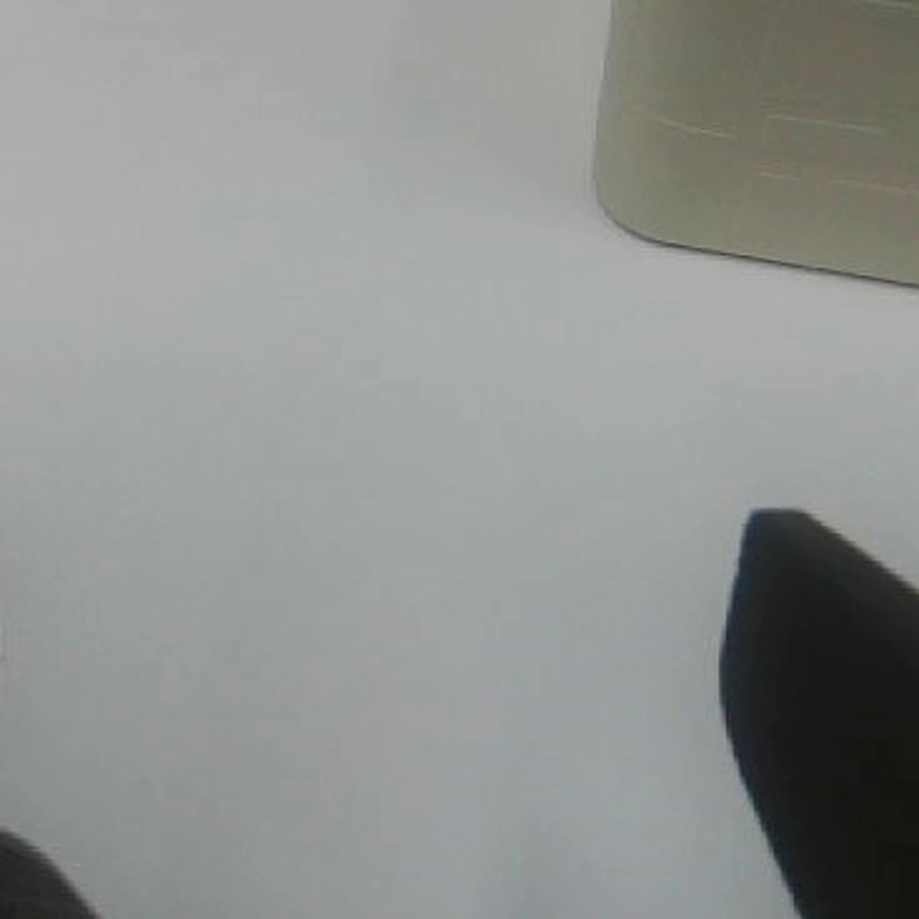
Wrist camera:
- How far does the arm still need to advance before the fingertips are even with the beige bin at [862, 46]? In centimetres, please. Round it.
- Close to 27 centimetres.
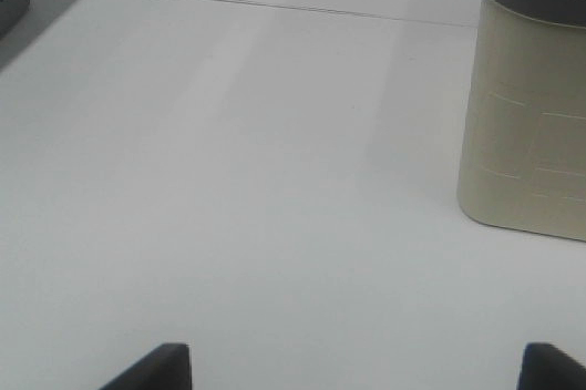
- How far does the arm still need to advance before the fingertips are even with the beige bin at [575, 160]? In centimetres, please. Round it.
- Close to 28 centimetres.
